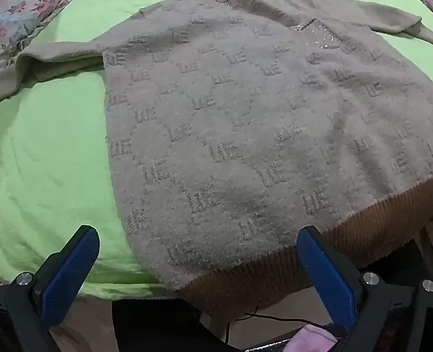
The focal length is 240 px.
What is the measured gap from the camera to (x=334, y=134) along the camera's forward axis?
0.223 metres

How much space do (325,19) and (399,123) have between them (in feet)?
0.871

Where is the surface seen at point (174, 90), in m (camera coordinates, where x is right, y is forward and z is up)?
(-0.048, 0.266, 0.100)

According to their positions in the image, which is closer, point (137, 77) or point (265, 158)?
point (265, 158)

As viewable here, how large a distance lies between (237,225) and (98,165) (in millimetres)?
150

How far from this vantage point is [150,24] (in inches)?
13.94

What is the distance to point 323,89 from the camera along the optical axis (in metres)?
0.257

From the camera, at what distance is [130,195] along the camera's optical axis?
204 mm

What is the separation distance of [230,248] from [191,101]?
0.160 metres

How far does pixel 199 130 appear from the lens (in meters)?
0.233

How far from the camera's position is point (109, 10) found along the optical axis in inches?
15.77

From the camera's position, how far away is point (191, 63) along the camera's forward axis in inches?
11.50

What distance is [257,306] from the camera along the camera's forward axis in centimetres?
21.1

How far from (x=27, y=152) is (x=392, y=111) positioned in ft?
1.503

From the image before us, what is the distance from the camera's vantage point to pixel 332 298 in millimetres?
74

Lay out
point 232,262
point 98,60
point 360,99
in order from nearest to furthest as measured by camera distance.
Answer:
point 232,262 → point 360,99 → point 98,60

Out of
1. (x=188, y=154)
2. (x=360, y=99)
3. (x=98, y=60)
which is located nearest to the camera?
(x=188, y=154)

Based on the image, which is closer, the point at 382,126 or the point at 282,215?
the point at 282,215

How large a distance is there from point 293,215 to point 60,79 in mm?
386

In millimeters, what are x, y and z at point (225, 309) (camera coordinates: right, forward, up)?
(11, 208, -129)

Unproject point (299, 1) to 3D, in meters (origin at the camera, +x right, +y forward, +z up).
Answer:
(0.189, 0.396, 0.369)

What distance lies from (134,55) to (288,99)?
21.7 cm
